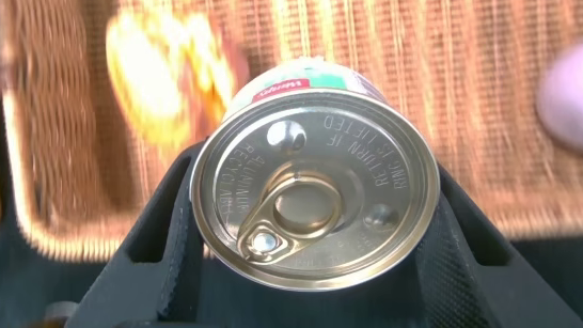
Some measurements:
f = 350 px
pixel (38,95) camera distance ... 0.183m.
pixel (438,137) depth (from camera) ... 0.223m.
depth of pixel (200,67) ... 0.166m.
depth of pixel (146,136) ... 0.168m.
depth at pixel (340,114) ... 0.092m.
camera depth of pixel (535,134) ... 0.219m.
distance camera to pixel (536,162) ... 0.219m.
